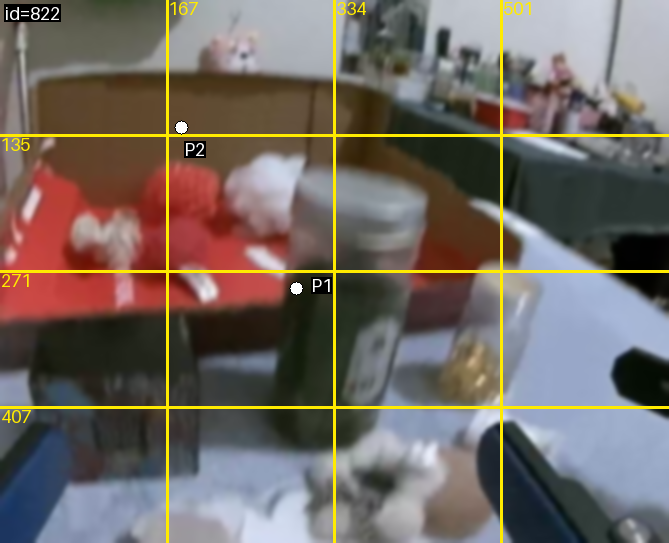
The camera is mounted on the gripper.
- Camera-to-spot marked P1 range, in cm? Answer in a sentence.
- The estimated depth of the spot marked P1 from the camera is 21.3 cm.
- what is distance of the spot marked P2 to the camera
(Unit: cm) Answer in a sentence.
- The distance from the camera to the spot marked P2 is 46.1 cm.
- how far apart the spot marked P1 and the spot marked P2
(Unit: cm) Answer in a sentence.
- Taking depth into account, the spot marked P1 and the spot marked P2 are 32.0 cm apart.
